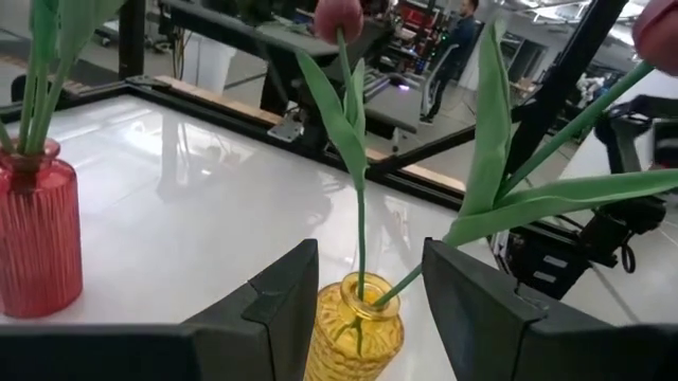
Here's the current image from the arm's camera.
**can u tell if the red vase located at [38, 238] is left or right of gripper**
Compared with the jaws, the red vase located at [38, 238] is off to the left.

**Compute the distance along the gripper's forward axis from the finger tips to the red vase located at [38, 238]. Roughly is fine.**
Along where the gripper points, the separation between its tips and the red vase located at [38, 238] is 11 cm.

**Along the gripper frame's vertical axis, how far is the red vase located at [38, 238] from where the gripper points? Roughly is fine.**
The TCP, moving up or down in the gripper's own frame to center on the red vase located at [38, 238], needs to go 5 cm down.

